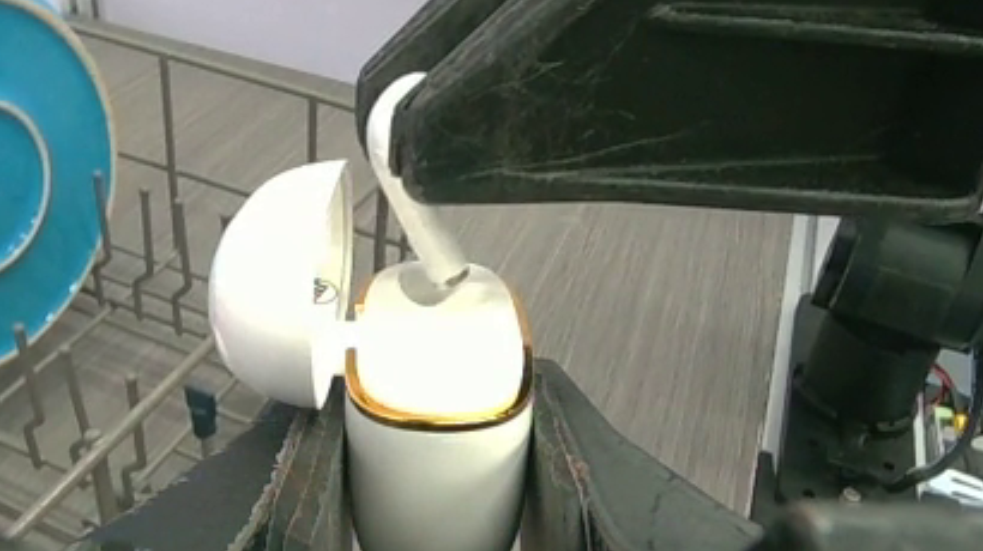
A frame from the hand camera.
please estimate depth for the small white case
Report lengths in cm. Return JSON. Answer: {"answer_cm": 11.0}
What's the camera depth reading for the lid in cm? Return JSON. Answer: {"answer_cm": 10.2}
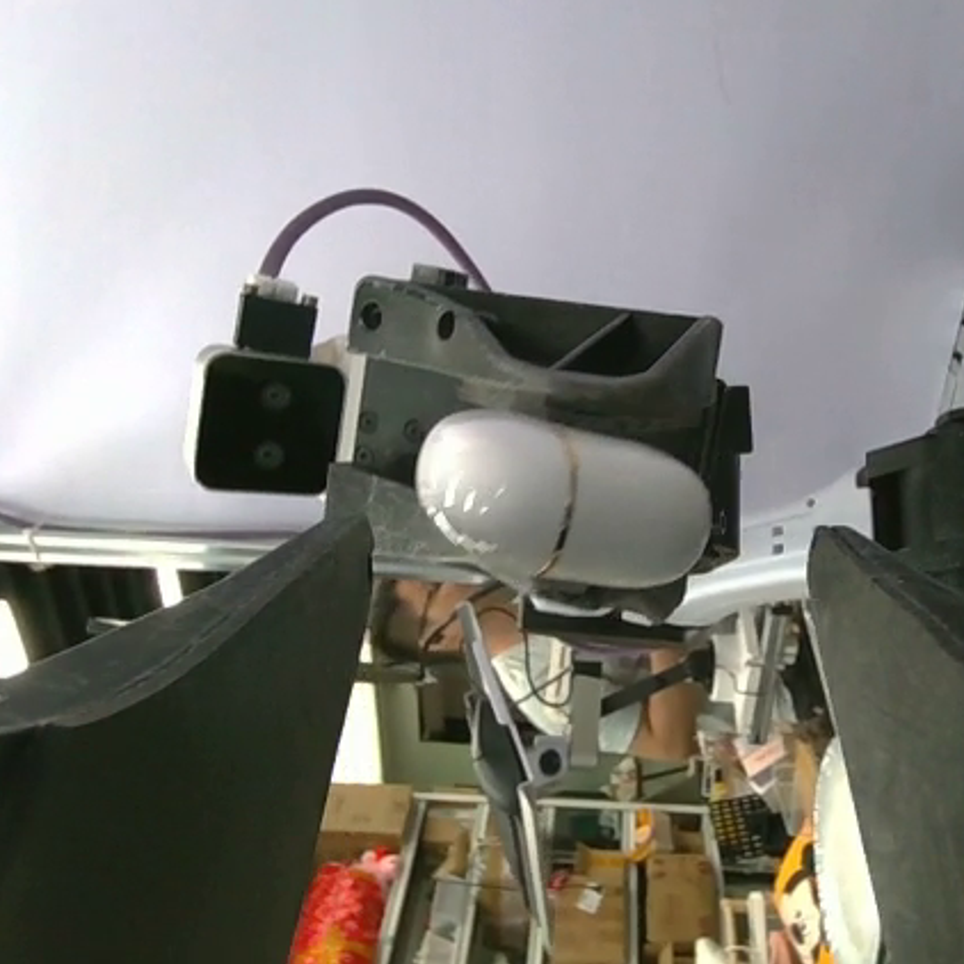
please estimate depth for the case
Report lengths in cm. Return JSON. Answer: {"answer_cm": 13.3}
